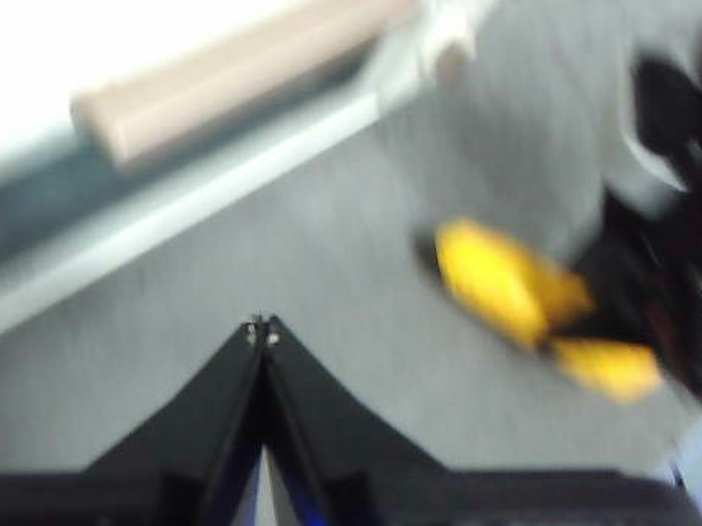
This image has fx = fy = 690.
The oven at <222, 184> lies to the gripper's left.
Depth-wise, along the approach, the corn at <494, 275> lies in front of the fingers by 25 centimetres.
The side-to-side move that centers the gripper on the corn at <494, 275> is 13 centimetres to the right.
